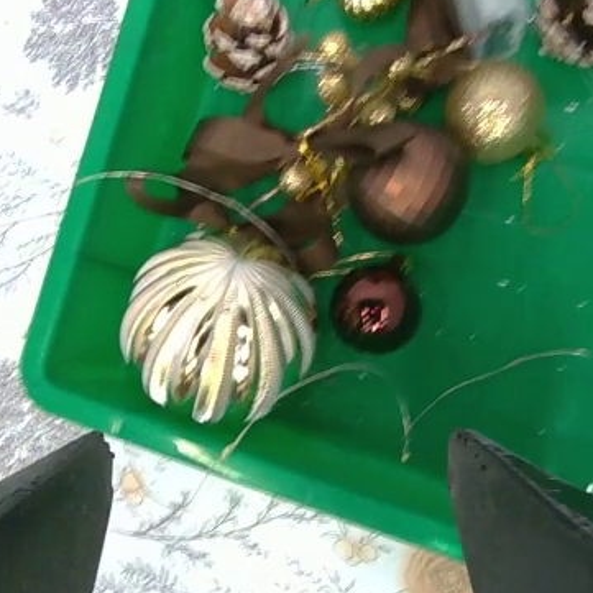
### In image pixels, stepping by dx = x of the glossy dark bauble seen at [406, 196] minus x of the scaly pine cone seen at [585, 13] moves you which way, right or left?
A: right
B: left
B

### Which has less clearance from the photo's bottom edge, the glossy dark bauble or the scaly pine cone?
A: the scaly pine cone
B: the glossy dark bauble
B

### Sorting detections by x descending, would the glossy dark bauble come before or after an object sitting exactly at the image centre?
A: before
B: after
A

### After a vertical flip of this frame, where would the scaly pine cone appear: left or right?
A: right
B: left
A

